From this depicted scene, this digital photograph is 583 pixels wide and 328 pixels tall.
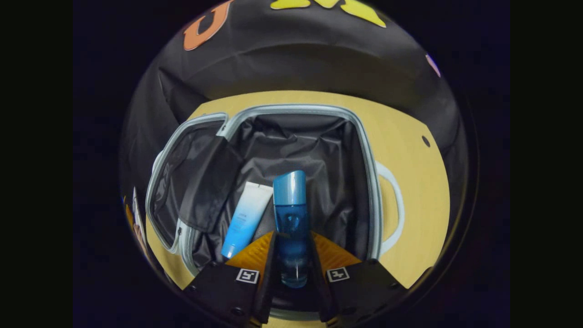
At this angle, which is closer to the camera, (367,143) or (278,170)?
(367,143)

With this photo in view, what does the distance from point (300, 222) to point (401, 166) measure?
0.977 ft

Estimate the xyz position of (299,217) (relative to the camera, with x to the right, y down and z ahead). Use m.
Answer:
(0.009, 0.040, 0.130)

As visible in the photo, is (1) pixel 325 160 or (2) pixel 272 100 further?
(2) pixel 272 100

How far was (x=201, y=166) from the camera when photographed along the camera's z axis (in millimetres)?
213

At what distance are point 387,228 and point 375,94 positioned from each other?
55.3 centimetres

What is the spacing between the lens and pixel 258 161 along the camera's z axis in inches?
11.50

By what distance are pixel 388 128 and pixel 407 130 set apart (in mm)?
75

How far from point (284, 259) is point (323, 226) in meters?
0.120

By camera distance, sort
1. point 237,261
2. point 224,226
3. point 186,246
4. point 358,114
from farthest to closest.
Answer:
point 358,114
point 224,226
point 186,246
point 237,261

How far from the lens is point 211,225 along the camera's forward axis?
22.0cm

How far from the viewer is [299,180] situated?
13.6 cm

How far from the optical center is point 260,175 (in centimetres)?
27.7

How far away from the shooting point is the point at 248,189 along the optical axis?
256mm

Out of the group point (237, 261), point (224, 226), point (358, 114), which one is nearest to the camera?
point (237, 261)

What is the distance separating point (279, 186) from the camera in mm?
137

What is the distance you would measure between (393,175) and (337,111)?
192 mm

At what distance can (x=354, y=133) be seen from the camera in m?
0.244

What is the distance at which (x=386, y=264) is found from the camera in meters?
0.189

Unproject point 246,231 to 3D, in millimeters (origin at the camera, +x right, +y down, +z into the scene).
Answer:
(-67, 96, 216)

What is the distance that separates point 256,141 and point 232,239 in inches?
9.11

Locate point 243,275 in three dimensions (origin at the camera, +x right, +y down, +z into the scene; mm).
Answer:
(-24, 59, 60)

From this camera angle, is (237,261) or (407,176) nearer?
(237,261)
